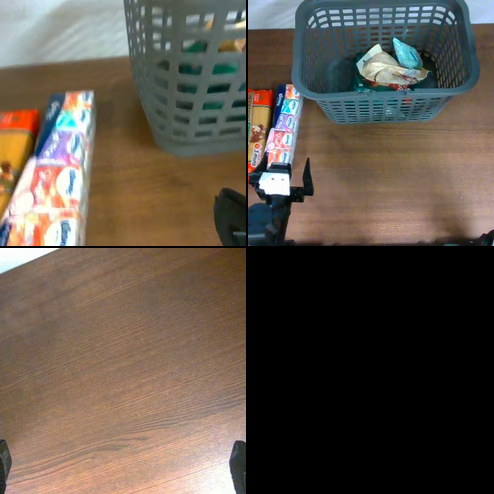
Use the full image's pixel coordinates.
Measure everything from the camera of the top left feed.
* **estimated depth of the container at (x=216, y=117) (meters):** 0.26
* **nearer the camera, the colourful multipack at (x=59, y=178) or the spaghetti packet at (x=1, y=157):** colourful multipack
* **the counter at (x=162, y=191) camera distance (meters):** 0.27
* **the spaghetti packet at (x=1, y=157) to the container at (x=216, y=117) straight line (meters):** 0.27
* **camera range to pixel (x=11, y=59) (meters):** 0.57
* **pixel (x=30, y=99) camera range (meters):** 0.45
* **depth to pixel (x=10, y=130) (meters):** 0.32
